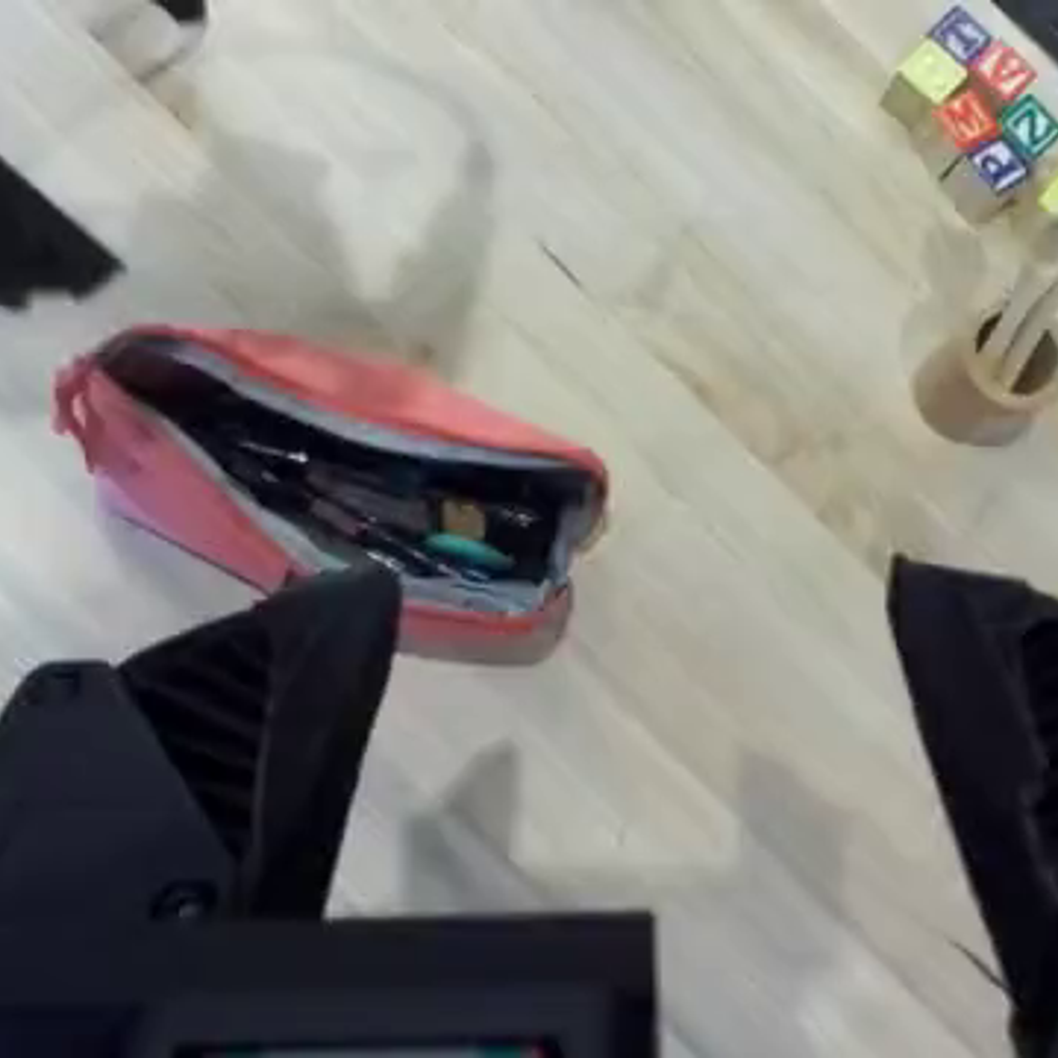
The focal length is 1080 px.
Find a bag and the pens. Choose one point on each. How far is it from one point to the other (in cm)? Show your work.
Bag: pixel (157, 427), depth ≈ 42.0 cm
Pens: pixel (318, 486), depth ≈ 47.8 cm
Gap in the image plane ≈ 5.1 cm
Depth gap = 47.8 − 42.0 = 5.8 cm
Distance = √(gap in the image plane² + depth gap²) = √(5.1² + 5.8²) = 7.7 cm
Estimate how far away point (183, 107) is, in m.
0.541
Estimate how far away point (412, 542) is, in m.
0.482
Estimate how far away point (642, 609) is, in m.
0.521
